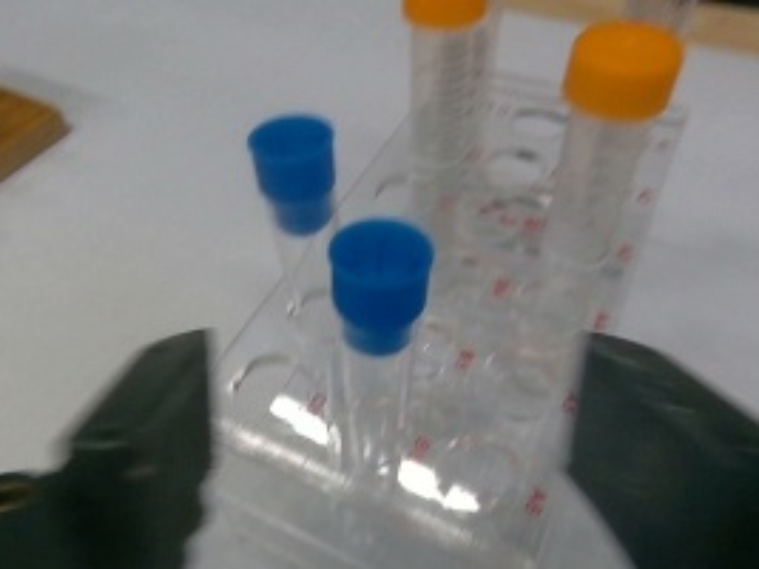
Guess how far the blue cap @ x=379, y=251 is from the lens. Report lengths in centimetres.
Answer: 9.5 centimetres.
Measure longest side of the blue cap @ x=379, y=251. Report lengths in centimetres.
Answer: 2.2 centimetres.
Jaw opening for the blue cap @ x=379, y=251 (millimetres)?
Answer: 14 millimetres.
